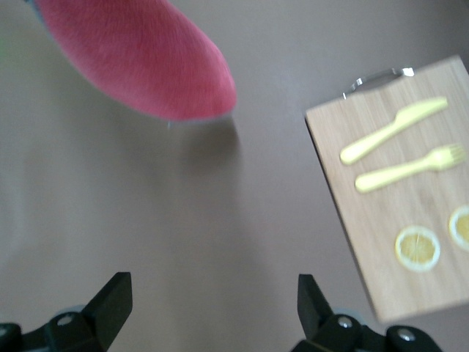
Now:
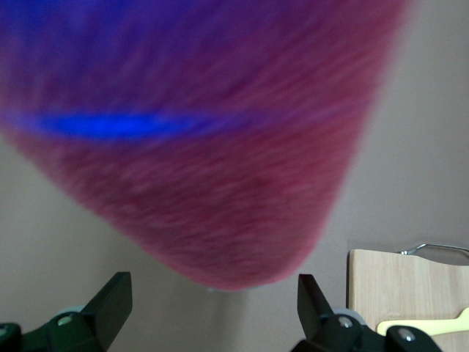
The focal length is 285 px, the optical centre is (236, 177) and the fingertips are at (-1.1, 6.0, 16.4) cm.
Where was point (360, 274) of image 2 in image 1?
[316, 126]
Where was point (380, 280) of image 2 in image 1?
[332, 123]
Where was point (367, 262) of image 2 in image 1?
[318, 116]
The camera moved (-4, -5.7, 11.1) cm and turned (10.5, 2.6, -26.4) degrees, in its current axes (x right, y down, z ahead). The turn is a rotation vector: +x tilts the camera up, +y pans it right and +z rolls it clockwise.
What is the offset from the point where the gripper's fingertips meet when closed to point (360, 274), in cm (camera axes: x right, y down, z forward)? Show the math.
In image 1: (316, 126)
Lens distortion: small
Without the rotation = (316, 126) rotated by (-10.5, -2.6, 26.4) degrees = (305, 214)
Disparity in y = 214 - 274 = -60 px
Pixels from centre = 214 - 177 = 37 px
Depth = (focal length * move down - pixels from centre * move ahead) / disparity = (285 * (-5.7) - 37 * 11.1) / (-60) = (-1624.5 - 410.7) / (-60) = -2035.2 / (-60) = 33.9 cm
Right of the camera ~ 14.9 cm
Down from the camera ~ 11.7 cm
Offset = (right, down, depth) - fingertips = (14.9, 11.7, 33.9) - (-1.1, 6.0, 16.4) = (16.0, 5.7, 17.5) cm
Between the fingers? no
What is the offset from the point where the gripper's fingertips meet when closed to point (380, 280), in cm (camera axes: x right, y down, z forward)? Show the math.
In image 1: (332, 123)
Lens distortion: small
Without the rotation = (332, 123) rotated by (-10.5, -2.6, 26.4) degrees = (320, 219)
Disparity in y = 219 - 280 = -61 px
Pixels from centre = 219 - 177 = 42 px
Depth = (focal length * move down - pixels from centre * move ahead) / disparity = (285 * (-5.7) - 42 * 11.1) / (-61) = (-1624.5 - 466.2) / (-61) = -2090.7 / (-61) = 34.3 cm
Right of the camera ~ 17.6 cm
Down from the camera ~ 12.6 cm
Offset = (right, down, depth) - fingertips = (17.6, 12.6, 34.3) - (-1.1, 6.0, 16.4) = (18.7, 6.6, 17.9) cm
Between the fingers? no
